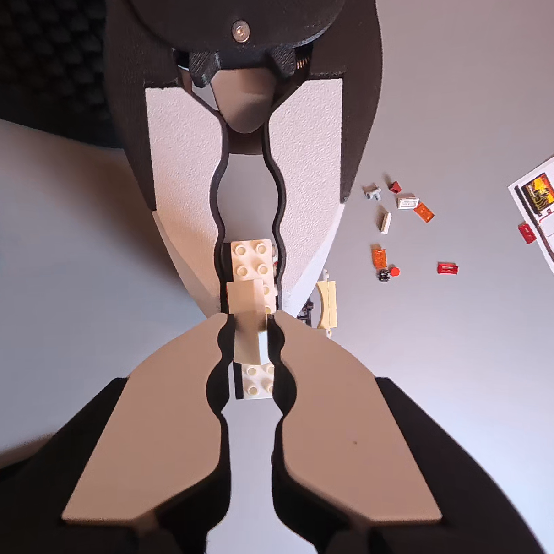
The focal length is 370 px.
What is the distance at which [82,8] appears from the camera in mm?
304

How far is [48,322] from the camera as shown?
0.304 meters

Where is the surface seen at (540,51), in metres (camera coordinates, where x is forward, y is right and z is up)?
(0.365, 0.217, 0.180)

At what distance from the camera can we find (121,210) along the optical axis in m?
0.317

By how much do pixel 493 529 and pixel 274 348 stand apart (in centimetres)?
7.3

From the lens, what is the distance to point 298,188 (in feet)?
0.485

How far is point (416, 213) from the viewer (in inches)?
13.62

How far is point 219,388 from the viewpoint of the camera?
9.4cm

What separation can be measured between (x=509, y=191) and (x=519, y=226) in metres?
0.032

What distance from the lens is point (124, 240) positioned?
1.036 ft

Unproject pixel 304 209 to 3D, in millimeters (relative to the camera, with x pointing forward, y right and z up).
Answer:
(149, 9, 23)

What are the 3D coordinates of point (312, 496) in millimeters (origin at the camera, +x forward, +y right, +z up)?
(61, 6, -40)

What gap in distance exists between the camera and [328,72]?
143 mm

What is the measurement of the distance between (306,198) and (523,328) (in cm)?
30.6

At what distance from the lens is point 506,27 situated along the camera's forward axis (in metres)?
0.362
